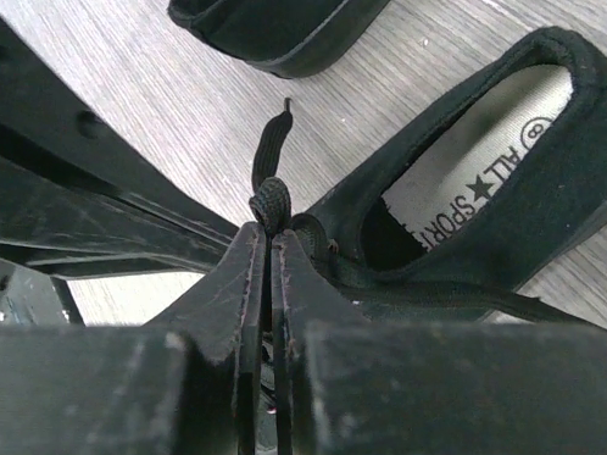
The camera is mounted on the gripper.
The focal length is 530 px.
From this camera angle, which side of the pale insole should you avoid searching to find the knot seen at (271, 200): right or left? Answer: Right
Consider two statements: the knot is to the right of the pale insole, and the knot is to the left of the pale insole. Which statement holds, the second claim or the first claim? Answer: The second claim
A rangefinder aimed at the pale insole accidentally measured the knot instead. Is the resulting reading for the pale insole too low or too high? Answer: Too low
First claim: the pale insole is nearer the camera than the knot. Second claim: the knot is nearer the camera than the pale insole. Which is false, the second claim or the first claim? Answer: The first claim
